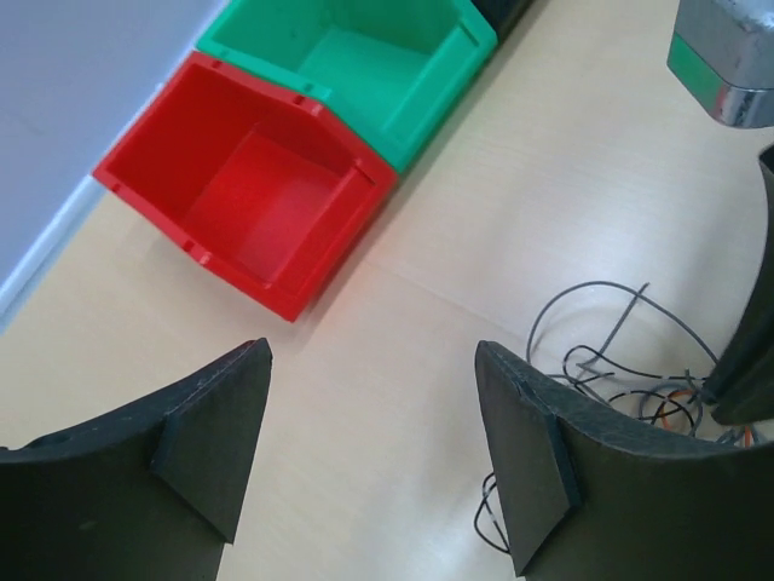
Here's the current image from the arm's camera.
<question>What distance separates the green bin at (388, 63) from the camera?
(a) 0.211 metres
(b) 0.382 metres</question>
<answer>(b)</answer>
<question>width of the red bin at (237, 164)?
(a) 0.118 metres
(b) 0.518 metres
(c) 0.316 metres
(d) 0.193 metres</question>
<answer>(a)</answer>
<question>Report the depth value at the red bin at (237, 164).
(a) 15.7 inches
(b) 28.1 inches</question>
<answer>(a)</answer>
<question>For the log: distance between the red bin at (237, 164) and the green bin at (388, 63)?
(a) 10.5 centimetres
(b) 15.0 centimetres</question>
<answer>(b)</answer>
